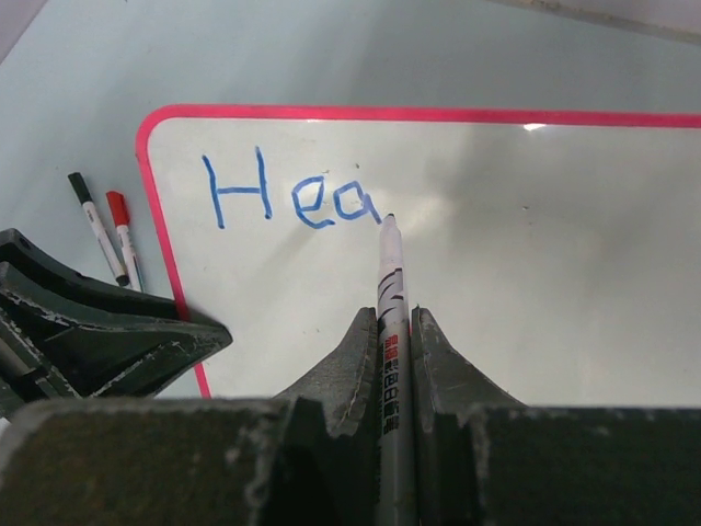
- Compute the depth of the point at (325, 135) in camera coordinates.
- 23.3 cm
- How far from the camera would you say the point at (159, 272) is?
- 46.8 cm
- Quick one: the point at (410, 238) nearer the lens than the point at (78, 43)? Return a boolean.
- True
